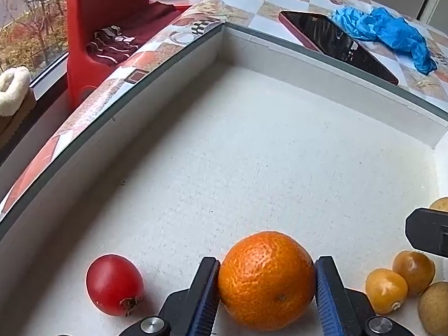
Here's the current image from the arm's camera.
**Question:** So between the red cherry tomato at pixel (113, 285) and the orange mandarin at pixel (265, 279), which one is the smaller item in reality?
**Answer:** red cherry tomato

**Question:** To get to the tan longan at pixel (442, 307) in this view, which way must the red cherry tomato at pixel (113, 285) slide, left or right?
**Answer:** right

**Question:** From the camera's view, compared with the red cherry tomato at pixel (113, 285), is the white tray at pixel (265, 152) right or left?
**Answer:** right

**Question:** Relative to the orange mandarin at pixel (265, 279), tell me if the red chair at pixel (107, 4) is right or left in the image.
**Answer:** left

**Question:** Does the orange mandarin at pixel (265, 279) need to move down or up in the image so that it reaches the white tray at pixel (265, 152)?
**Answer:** up

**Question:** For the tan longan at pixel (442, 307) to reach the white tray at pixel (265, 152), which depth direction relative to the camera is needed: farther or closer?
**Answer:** farther

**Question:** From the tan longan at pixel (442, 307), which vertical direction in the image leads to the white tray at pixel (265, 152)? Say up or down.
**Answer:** up

